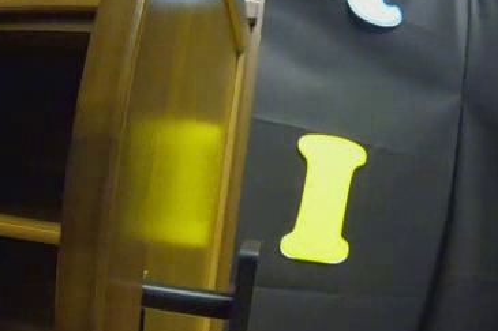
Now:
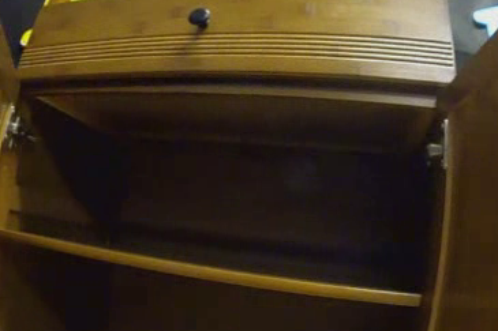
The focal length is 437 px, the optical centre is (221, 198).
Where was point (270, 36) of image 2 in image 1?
out of view
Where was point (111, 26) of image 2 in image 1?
out of view
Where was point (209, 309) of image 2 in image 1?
[28, 259]
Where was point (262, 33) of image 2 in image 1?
out of view
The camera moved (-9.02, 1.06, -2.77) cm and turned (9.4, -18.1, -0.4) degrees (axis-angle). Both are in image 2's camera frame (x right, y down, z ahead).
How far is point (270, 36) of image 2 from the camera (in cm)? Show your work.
Same point in image 1: out of view, so can't triangulate
Estimated depth ≈ 46.8 cm
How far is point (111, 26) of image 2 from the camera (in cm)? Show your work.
Same point in image 1: out of view, so can't triangulate
Estimated depth ≈ 53.6 cm
